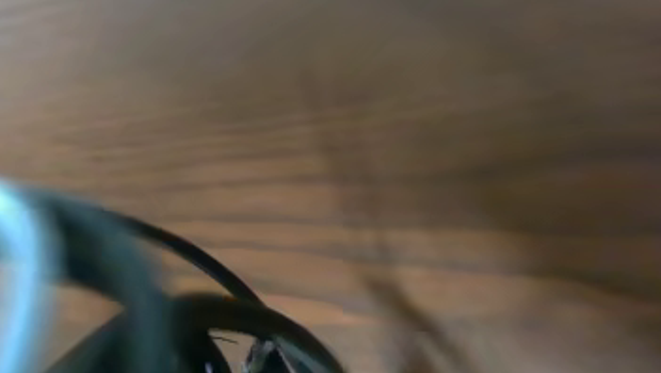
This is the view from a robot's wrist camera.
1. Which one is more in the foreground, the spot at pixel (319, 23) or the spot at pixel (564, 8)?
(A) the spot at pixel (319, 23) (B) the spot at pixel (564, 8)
(B)
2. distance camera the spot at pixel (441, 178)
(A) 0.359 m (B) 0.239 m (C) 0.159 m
(B)
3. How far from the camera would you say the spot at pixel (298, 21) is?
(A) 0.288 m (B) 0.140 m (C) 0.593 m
(A)
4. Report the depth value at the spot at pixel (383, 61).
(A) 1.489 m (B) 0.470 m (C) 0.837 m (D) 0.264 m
(D)
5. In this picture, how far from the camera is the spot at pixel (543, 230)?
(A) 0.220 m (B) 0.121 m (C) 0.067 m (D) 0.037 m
(A)
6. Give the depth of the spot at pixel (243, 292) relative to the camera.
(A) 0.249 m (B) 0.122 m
(A)
